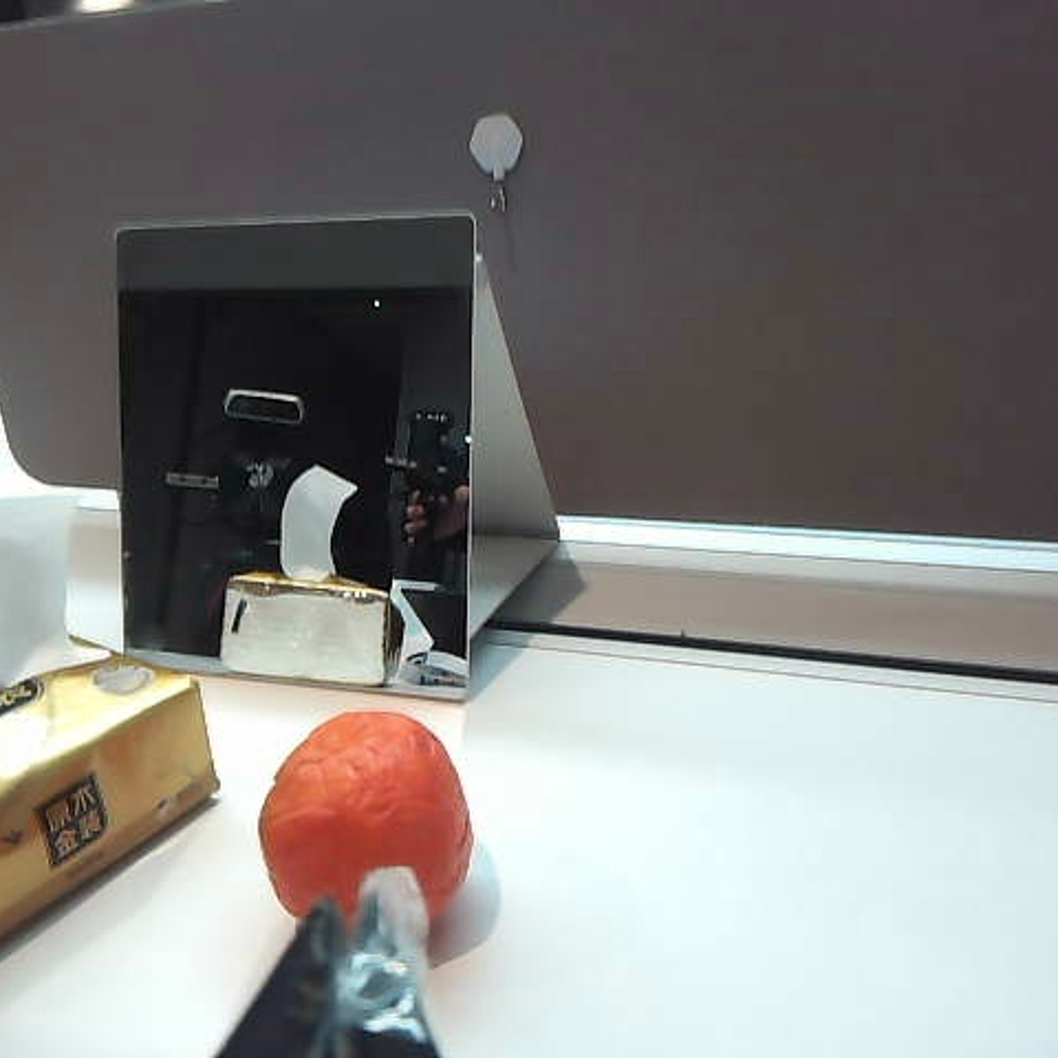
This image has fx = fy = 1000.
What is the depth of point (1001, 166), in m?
0.509
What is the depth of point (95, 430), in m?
0.763
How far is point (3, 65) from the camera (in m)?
0.667
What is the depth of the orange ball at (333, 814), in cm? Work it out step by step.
Physical span ≈ 6.8 cm
Opposite edges: (261, 814), (468, 814)
Apparent span = 468 - 261 = 207 px
Depth = focal length × physical span / apparent span = 1000 × 6.8 / 207 = 32.9 cm
